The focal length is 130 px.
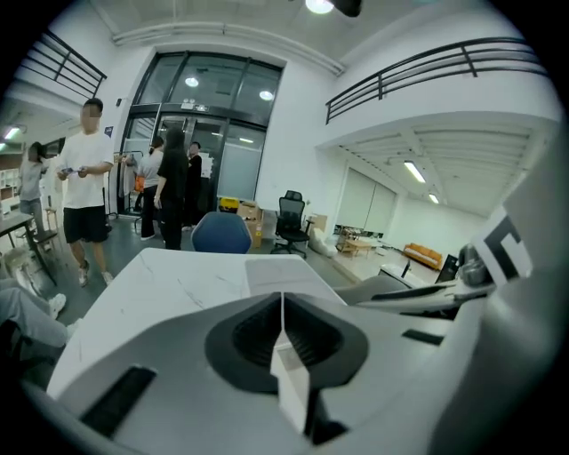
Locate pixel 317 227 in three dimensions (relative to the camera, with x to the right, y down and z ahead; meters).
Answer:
(0.959, -0.024, 3.625)

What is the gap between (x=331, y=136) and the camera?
2369 mm

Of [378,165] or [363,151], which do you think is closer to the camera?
[363,151]

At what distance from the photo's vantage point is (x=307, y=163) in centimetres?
302.8

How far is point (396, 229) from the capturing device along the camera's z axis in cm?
512.4

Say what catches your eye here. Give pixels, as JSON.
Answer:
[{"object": "thin white box wall", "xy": [291, 382]}]

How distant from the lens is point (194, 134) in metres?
2.240

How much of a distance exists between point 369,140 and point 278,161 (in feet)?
6.634

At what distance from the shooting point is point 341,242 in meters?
3.940

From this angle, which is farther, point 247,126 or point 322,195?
point 322,195

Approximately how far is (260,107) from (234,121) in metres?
0.728

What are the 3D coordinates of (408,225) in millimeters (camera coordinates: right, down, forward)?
(5621, -120, 4725)

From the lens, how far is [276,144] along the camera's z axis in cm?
267.1

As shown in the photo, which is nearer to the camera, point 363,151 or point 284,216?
point 284,216

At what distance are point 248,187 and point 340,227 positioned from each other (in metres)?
3.020

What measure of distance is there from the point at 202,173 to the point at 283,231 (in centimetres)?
219.3

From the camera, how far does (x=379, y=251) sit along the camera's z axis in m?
4.294

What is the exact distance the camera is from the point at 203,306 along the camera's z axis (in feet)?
0.887
